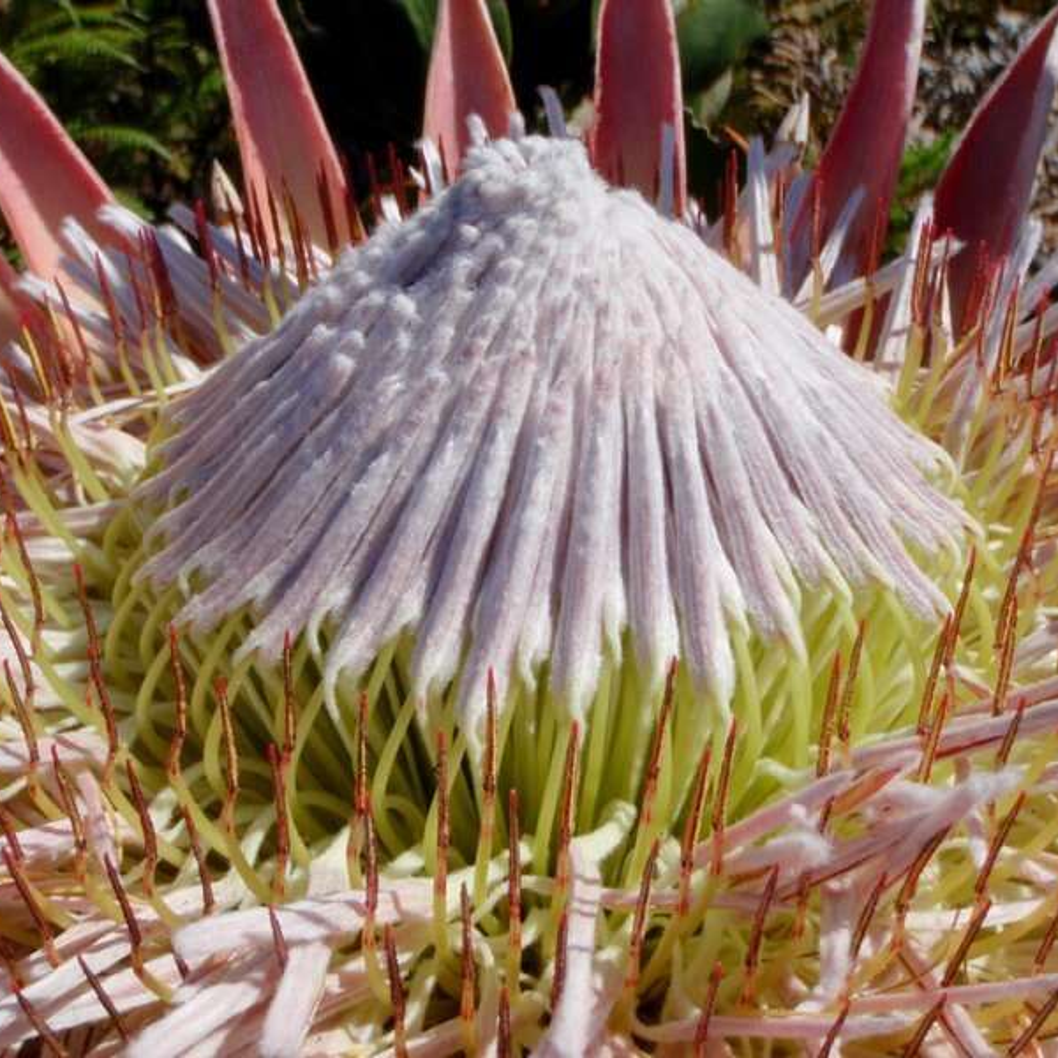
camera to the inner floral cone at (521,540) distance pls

19.7 centimetres from the camera.

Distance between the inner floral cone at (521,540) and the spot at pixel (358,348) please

Estimated: 2.3 centimetres.

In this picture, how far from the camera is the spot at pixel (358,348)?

About 20.5 centimetres.

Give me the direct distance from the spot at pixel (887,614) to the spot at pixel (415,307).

Roughly 4.7 centimetres.

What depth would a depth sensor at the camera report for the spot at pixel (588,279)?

Approximately 20.2 centimetres.

